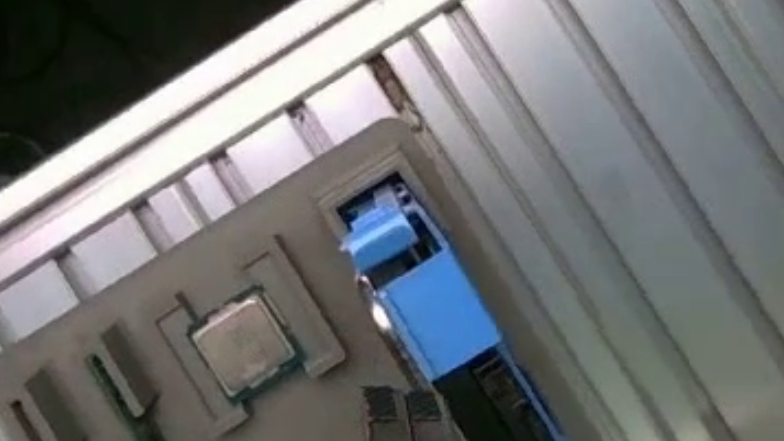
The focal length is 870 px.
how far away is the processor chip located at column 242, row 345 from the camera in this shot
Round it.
roughly 35cm

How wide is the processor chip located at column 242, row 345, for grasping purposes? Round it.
roughly 3cm

